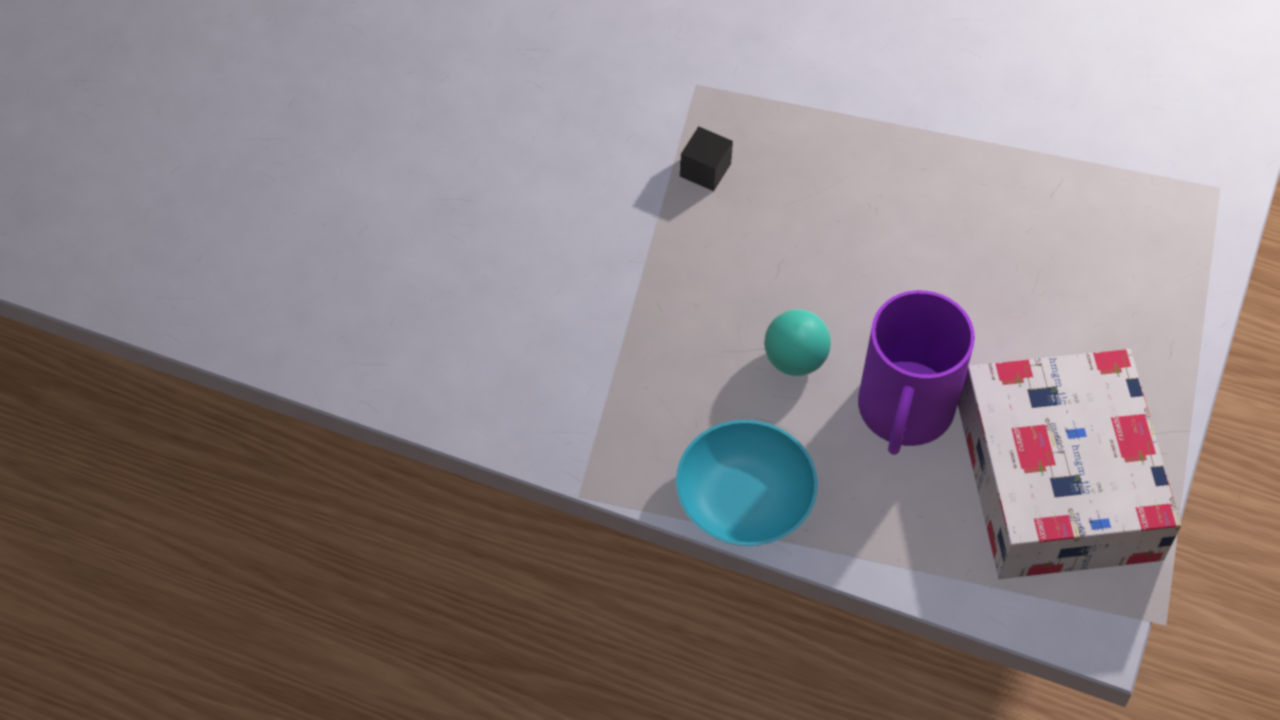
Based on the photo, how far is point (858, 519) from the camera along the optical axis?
1.811 metres

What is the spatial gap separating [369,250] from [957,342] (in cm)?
52.4

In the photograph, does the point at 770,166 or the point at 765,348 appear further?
the point at 770,166

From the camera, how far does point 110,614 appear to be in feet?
8.425

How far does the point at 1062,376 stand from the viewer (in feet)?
5.936

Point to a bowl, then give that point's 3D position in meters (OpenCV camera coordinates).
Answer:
[746,482], at (0.088, 0.102, 1.823)

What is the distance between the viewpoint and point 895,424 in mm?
1762

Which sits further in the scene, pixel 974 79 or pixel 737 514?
pixel 974 79

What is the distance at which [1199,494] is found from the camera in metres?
2.669

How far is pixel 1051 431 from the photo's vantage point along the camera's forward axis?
1782mm

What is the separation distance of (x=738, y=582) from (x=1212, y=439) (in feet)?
2.041

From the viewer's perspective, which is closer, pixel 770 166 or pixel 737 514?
pixel 737 514

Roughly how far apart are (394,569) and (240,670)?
8.42 inches

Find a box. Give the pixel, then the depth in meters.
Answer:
[1067, 464], 1.767 meters

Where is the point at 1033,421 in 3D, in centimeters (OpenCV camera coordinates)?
(32.0, 5.0, 178.7)

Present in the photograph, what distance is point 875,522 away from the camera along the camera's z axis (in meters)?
1.810

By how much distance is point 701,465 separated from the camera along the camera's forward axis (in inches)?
71.80

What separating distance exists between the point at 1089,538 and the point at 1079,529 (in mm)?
11

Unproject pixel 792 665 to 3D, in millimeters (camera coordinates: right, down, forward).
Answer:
(177, 354, 2546)
